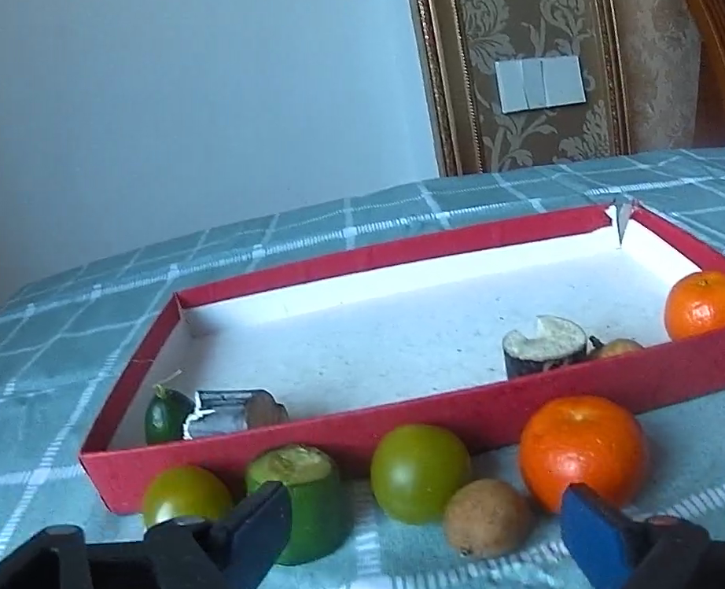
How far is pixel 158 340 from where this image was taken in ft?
1.083

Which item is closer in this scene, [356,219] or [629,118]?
[356,219]

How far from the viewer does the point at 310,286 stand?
1.247 feet

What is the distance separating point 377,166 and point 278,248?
1.411ft

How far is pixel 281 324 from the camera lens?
1.213ft

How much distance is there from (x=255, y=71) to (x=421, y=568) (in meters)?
0.823

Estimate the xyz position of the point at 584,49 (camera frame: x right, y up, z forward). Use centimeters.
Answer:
(37.8, 44.4, 92.1)

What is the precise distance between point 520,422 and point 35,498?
234mm

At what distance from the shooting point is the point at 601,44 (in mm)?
928

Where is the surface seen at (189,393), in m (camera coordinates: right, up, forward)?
(-0.096, -0.052, 0.309)

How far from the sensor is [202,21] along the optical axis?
31.73 inches

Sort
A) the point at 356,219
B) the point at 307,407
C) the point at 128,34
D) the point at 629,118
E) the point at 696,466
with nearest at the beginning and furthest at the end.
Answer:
the point at 696,466 → the point at 307,407 → the point at 356,219 → the point at 128,34 → the point at 629,118

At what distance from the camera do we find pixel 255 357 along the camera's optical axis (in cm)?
33.6

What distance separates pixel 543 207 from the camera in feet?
1.696

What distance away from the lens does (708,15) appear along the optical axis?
3.073ft

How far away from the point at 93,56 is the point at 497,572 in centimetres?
89.3

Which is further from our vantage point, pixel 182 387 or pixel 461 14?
pixel 461 14

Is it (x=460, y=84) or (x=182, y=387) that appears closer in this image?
(x=182, y=387)

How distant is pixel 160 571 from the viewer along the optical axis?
7.9 cm

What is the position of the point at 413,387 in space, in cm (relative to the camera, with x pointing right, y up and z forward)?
(2.4, -4.3, 27.2)

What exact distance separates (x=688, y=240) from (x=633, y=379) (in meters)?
0.141

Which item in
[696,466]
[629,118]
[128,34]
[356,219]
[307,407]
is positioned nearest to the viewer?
[696,466]

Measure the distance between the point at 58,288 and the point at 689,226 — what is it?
0.653 metres
